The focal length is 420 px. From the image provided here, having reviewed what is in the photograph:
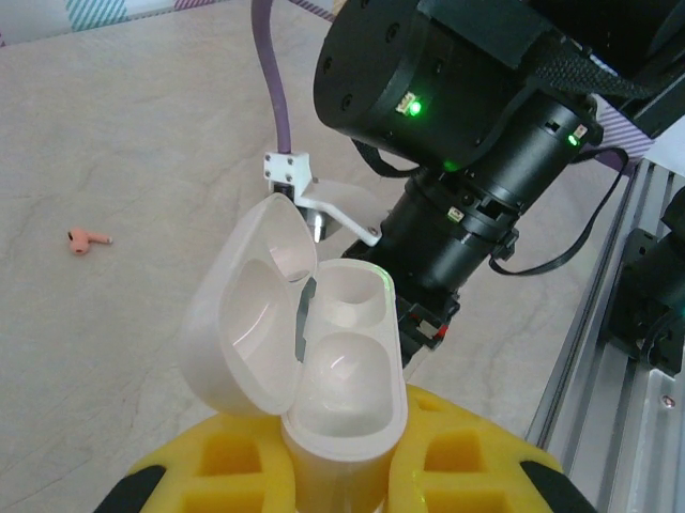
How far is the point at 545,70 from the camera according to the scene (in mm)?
149

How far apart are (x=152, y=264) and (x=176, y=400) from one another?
121 mm

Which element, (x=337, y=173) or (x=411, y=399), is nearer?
(x=411, y=399)

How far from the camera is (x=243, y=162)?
454mm

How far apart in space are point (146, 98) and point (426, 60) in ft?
1.510

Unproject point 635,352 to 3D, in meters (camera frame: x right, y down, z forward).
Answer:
(0.272, 0.086, 0.378)

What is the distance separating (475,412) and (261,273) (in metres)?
0.291

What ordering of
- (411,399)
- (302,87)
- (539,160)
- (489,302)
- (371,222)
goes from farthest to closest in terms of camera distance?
1. (302,87)
2. (489,302)
3. (371,222)
4. (539,160)
5. (411,399)

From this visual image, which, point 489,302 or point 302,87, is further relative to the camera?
point 302,87

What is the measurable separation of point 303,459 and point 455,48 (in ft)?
0.434

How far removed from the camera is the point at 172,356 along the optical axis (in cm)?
30.0

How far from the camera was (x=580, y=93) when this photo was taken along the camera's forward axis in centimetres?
17.1

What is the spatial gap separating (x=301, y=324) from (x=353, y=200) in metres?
0.169

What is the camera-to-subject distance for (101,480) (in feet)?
0.798

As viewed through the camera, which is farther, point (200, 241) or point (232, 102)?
point (232, 102)

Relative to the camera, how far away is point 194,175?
42.6 centimetres

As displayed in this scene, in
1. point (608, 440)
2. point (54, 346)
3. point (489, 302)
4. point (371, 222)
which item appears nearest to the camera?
point (371, 222)

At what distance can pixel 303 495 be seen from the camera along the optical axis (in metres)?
0.067

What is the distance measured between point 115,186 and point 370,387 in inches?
15.63

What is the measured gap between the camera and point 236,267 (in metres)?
0.068

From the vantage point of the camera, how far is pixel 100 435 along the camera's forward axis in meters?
0.258

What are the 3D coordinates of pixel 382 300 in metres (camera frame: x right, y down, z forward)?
(0.011, 0.010, 0.097)

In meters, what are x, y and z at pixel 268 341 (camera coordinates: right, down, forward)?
(-0.012, 0.014, 0.072)
